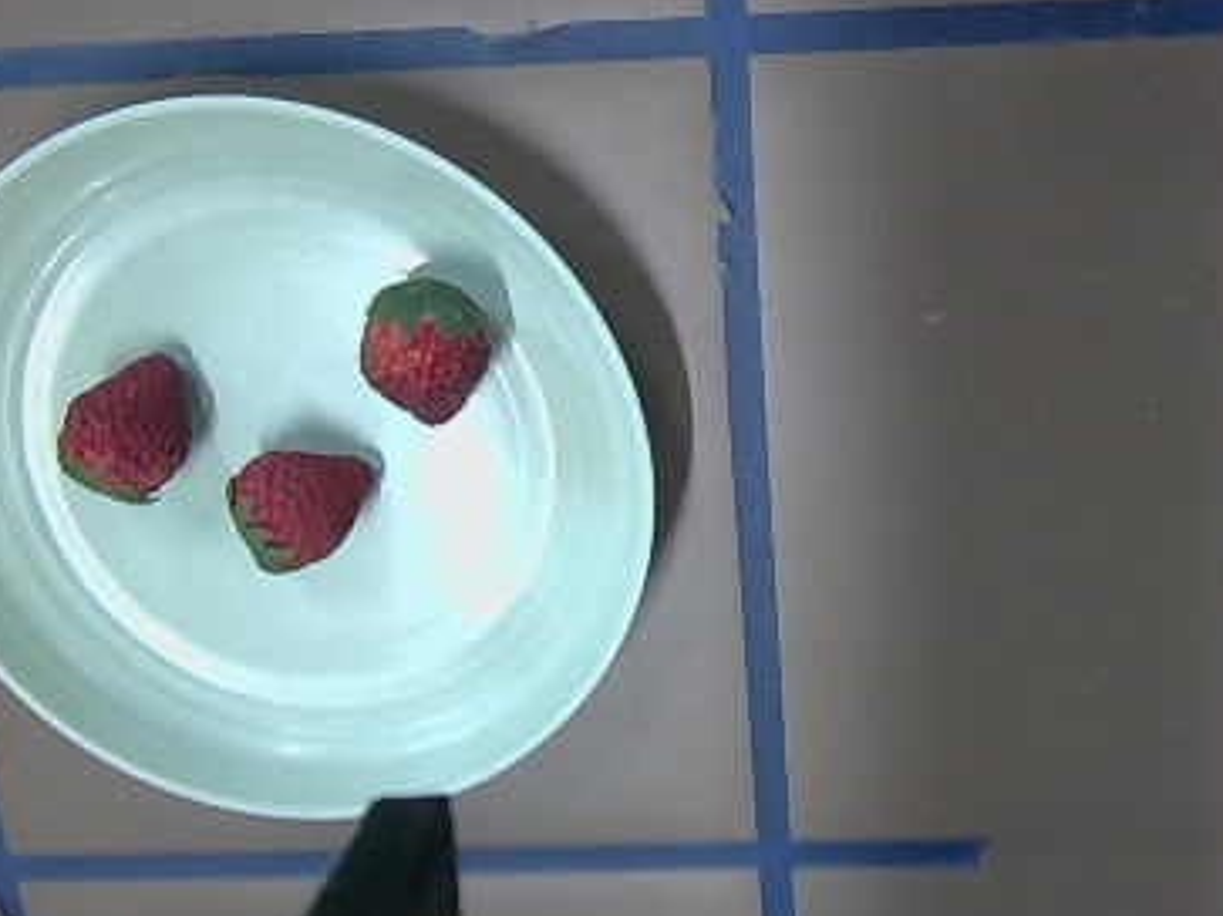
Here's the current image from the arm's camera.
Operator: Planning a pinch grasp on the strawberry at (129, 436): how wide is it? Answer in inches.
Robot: 1.4 inches wide.
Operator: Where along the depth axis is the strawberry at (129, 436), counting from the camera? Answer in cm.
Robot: It's roughly 39.9 centimeters from the lens.
